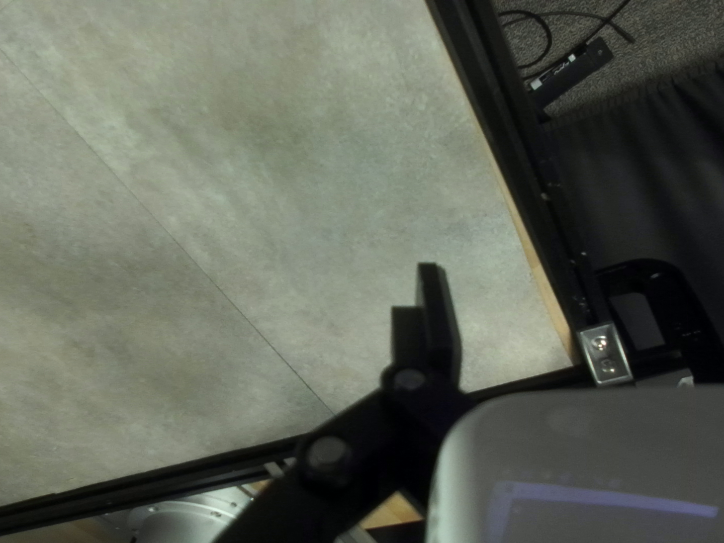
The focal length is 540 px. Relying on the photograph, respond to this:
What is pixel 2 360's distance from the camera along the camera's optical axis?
0.365 meters

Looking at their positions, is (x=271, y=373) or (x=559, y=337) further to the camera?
(x=271, y=373)

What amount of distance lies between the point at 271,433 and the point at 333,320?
0.128 metres

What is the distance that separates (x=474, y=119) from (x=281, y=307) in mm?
149

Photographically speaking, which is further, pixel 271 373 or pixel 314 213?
pixel 271 373

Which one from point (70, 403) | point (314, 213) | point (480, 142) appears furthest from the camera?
point (70, 403)

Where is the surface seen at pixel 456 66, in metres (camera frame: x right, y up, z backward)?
(0.037, 0.081, -0.215)

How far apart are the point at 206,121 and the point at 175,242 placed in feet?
0.244

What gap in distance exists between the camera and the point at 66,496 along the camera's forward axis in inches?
18.54

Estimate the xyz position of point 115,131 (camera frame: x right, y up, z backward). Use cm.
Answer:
(-11.2, 6.4, -24.7)

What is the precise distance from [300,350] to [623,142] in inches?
30.70

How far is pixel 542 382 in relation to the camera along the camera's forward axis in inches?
12.49

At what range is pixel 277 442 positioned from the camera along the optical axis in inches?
15.36

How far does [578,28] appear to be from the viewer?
943 mm

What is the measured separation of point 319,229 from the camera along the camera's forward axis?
0.270 metres

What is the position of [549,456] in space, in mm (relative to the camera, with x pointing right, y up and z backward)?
(25, -25, -73)

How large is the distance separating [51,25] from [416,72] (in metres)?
0.148

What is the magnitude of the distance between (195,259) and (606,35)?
906 mm

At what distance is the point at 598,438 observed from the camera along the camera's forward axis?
0.246ft

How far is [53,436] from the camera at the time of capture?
0.421 meters

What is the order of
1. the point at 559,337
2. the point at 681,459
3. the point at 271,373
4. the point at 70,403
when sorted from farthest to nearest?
the point at 70,403, the point at 271,373, the point at 559,337, the point at 681,459

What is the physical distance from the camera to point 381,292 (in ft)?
0.959

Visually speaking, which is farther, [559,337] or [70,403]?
[70,403]
